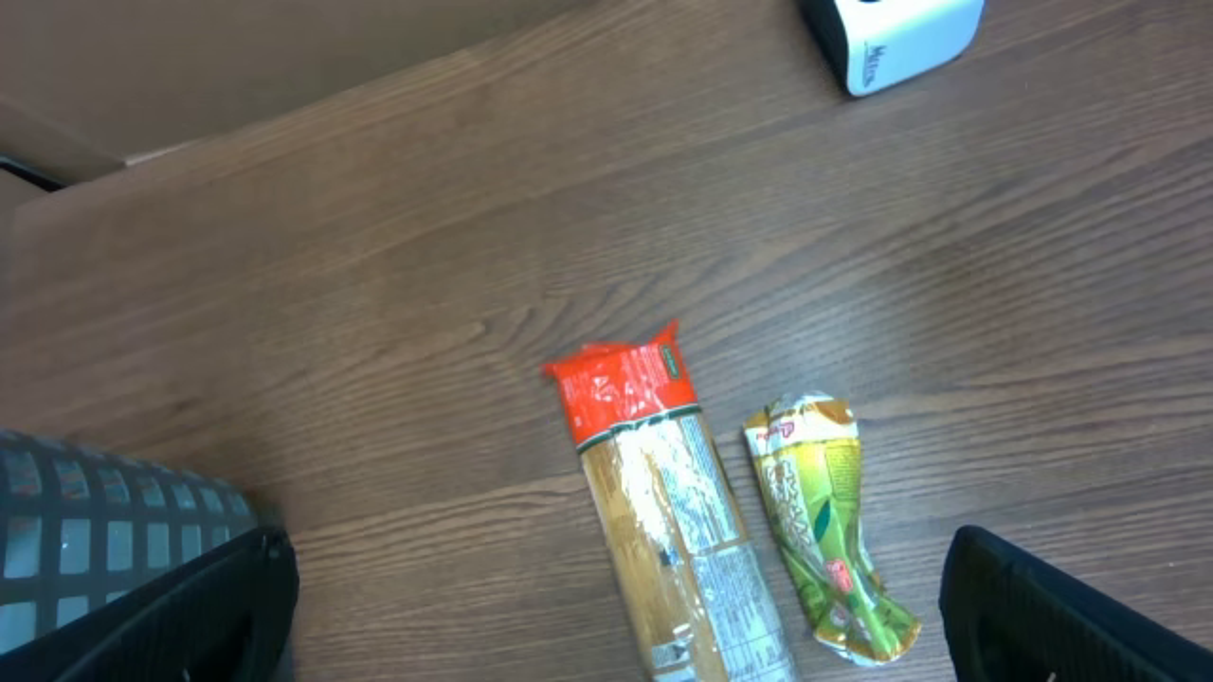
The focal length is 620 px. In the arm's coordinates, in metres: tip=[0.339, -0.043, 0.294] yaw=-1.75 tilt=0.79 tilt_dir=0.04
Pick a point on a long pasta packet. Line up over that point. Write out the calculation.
Long pasta packet: at (696, 595)
Spot straight below the gripper: (707, 545)
Offset right in the picture: about -0.007 m
Offset up in the picture: about -0.027 m
Picture right, in the arm's axes = (cos(yaw), sin(yaw)) = (cos(-1.75), sin(-1.75)) = (-0.178, -0.984)
Picture up, in the arm's axes = (-sin(yaw), cos(yaw)) = (0.984, -0.178)
Move = offset right * picture right + offset up * picture up = -0.007 * (-0.178, -0.984) + (-0.027) * (0.984, -0.178) = (-0.025, 0.012) m
New position = tip + move = (0.339, -0.043) + (-0.025, 0.012) = (0.314, -0.031) m
Distance to move = sqrt((-0.025)^2 + 0.012^2) = 0.028 m
Lined up to begin with (within 0.02 m)? 0.028 >= 0.02, so no
